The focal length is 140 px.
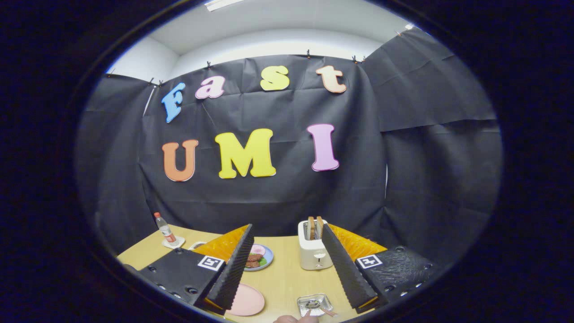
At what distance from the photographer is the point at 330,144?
0.845 m

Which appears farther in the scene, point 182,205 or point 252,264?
point 182,205

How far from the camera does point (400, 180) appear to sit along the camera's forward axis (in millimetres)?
672

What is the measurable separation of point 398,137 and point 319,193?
635mm

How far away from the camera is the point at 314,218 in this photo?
822 mm

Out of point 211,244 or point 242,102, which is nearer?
point 211,244

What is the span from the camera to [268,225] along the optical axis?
0.784 m

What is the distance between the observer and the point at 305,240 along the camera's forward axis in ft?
1.368

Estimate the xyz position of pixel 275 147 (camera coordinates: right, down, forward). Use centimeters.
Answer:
(-9.3, -11.1, 83.5)

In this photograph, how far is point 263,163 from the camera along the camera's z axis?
0.820m

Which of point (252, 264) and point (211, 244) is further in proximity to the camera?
point (252, 264)

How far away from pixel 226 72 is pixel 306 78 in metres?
0.618

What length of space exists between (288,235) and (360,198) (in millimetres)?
524

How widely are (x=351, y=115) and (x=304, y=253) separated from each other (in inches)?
36.16

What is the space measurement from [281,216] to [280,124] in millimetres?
635

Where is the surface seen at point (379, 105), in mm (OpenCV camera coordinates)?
(624, -479, 793)

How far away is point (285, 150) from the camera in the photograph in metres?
0.838

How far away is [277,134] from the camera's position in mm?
843

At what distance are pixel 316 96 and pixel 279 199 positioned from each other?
0.800 m

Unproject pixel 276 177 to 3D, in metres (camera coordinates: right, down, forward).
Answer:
(-0.080, 0.084, 0.815)

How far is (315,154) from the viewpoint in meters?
0.836

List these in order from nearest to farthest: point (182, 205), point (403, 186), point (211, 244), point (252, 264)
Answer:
point (211, 244) < point (252, 264) < point (403, 186) < point (182, 205)

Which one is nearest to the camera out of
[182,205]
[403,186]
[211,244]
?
[211,244]
